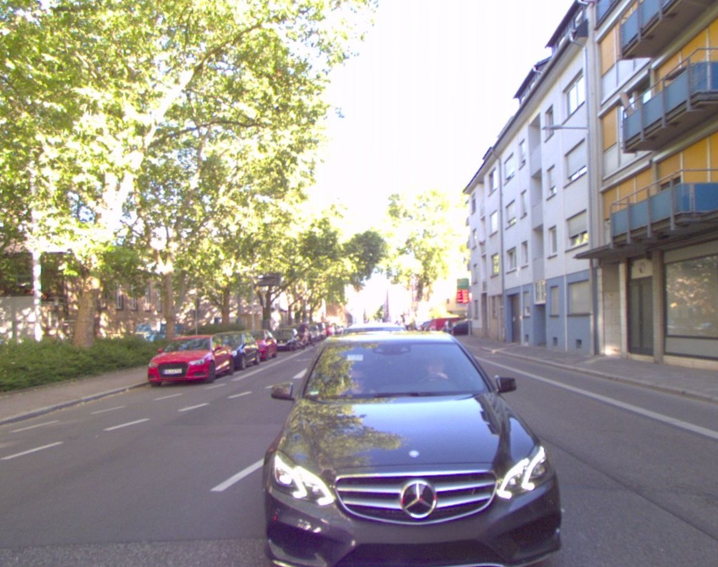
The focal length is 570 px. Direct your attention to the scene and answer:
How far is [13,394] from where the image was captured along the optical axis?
13.8 m

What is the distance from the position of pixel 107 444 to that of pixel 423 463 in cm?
680

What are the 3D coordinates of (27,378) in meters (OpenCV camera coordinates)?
(-8.53, 2.49, 14.54)

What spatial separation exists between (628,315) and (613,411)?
989cm

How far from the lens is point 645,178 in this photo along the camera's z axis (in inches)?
714

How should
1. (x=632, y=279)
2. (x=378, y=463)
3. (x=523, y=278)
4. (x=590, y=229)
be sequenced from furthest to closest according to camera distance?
1. (x=523, y=278)
2. (x=590, y=229)
3. (x=632, y=279)
4. (x=378, y=463)

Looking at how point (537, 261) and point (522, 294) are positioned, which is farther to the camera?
point (522, 294)

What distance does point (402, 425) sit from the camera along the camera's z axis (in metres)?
4.10

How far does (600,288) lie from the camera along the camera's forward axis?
21.2 meters

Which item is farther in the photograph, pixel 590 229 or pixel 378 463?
pixel 590 229

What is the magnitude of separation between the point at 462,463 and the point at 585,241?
22092 millimetres

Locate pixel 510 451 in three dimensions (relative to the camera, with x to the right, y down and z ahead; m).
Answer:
(0.98, 1.09, 3.59)

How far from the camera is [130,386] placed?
16.4m

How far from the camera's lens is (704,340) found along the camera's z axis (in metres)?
14.8

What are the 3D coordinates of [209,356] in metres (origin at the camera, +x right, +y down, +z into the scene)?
(-4.35, 2.19, 16.51)

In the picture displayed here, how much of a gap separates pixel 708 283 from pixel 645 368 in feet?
10.4

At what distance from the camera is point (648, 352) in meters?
17.7

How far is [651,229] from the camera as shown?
570 inches

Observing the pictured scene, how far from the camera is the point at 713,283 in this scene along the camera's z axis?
1675 centimetres

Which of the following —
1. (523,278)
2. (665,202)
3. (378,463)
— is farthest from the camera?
(523,278)

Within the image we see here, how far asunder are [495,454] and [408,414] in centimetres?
98

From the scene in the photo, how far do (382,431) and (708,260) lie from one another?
14058 millimetres
